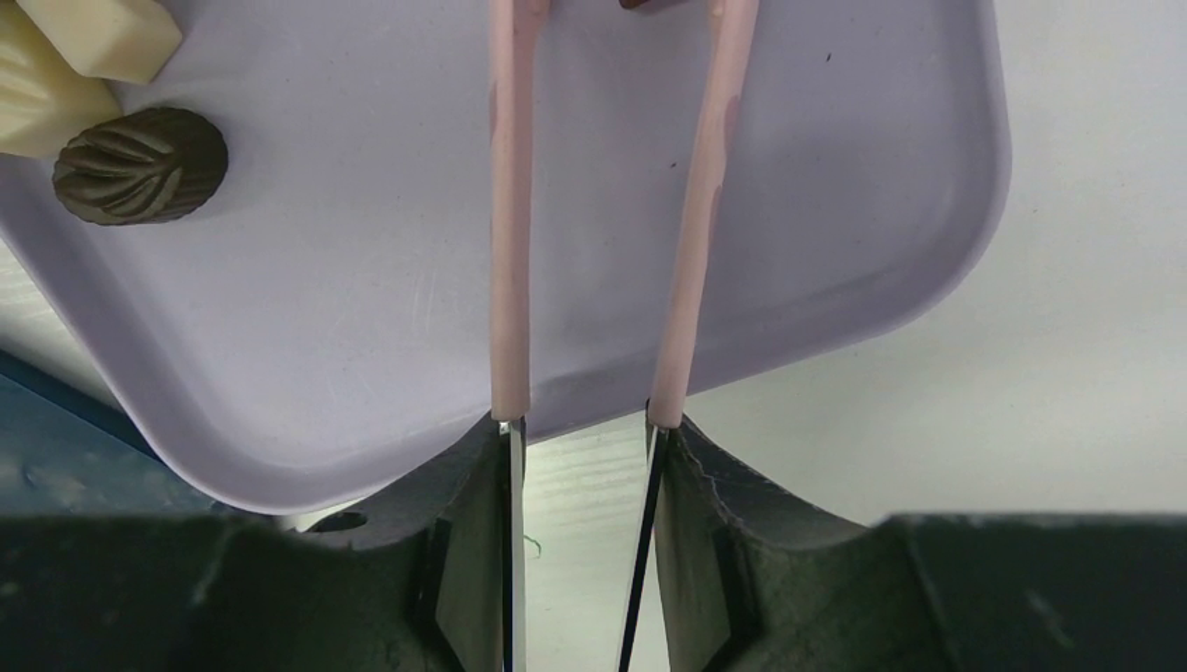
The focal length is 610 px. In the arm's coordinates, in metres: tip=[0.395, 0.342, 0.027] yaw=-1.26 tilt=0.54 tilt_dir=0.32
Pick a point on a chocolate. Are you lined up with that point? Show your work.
Chocolate: at (142, 167)
Where the gripper would land: (585, 375)
Offset right in the picture ~ -0.102 m
Offset up in the picture ~ 0.057 m
Picture right, in the arm's axes = (cos(yaw), sin(yaw)) = (cos(-1.26), sin(-1.26)) = (0.306, -0.952)
Picture up, in the arm's axes = (-sin(yaw), cos(yaw)) = (0.952, 0.306)
Move = offset right * picture right + offset up * picture up = -0.102 * (0.306, -0.952) + 0.057 * (0.952, 0.306) = (0.023, 0.115) m
New position = tip + move = (0.395, 0.342) + (0.023, 0.115) = (0.418, 0.457) m
Distance to move = sqrt(0.023**2 + 0.115**2) = 0.117 m
Lined up (within 0.02 m)? 0.117 >= 0.02, so no
